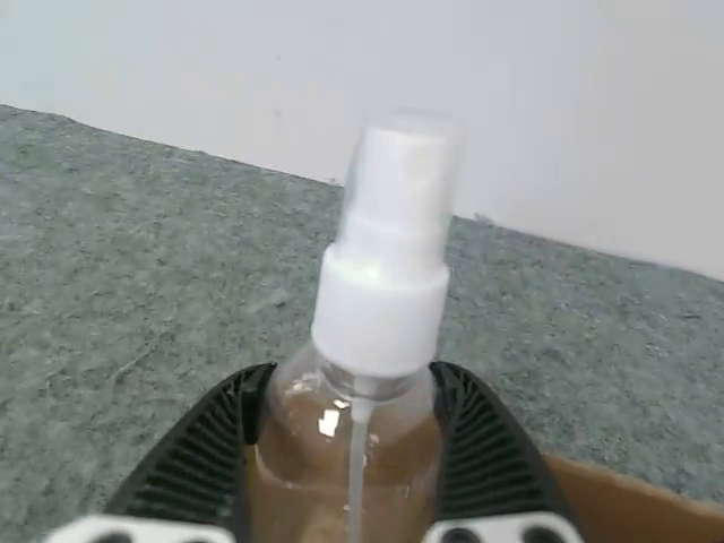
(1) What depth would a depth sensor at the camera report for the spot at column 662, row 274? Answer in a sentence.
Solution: It's roughly 31.8 cm from the lens.
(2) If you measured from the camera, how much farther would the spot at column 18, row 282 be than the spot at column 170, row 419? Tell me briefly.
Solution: 4.3 cm farther.
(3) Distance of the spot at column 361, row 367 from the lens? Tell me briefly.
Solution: 10.6 cm, roughly.
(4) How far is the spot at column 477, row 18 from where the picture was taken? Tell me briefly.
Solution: Looks like 25.5 cm.
